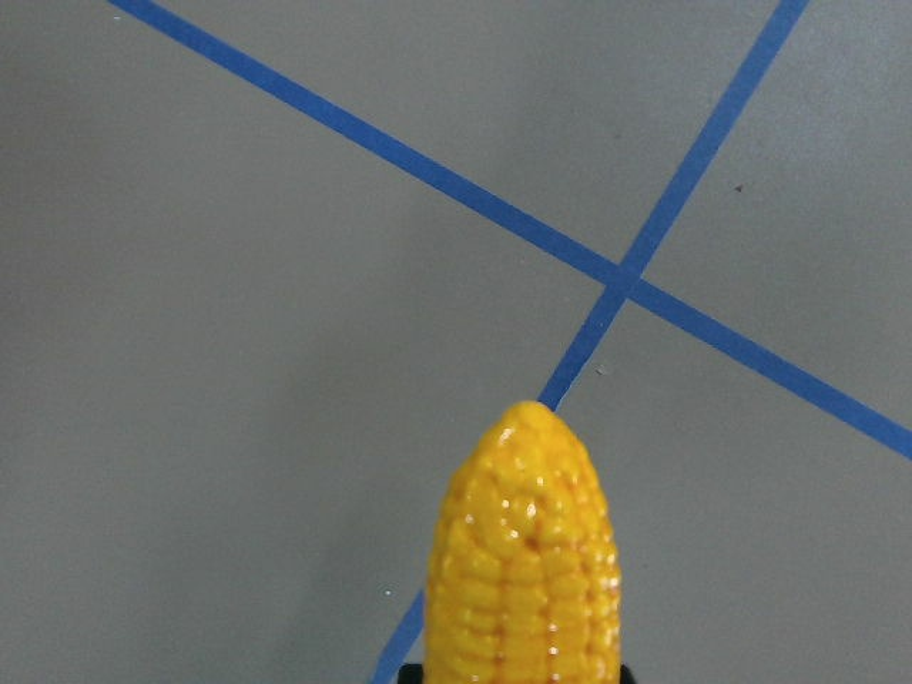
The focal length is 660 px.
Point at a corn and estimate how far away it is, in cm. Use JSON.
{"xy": [523, 573], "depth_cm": 15.4}
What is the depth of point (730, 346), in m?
0.279
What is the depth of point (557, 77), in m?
0.282
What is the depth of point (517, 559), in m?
0.155
